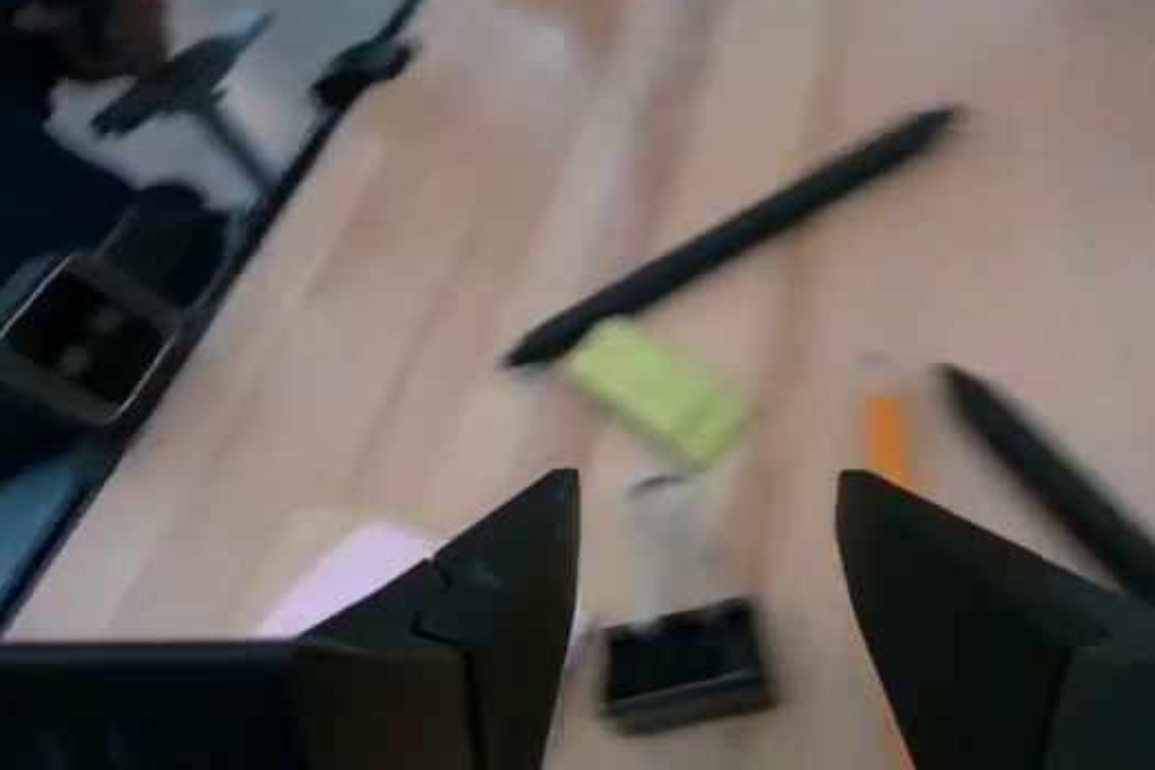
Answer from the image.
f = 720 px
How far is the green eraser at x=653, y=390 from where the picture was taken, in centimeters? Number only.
18

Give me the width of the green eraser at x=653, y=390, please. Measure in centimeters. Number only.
2

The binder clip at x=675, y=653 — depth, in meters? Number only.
0.14

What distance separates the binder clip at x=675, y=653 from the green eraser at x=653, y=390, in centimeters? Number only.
7

